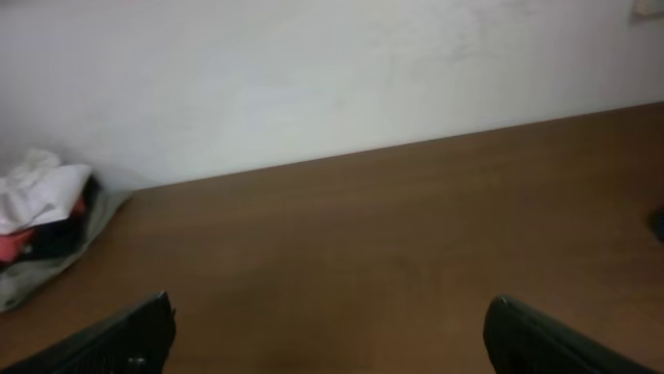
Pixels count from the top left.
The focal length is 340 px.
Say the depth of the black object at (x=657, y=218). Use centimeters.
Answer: 35.8
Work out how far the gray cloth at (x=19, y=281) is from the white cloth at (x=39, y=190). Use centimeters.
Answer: 15.5
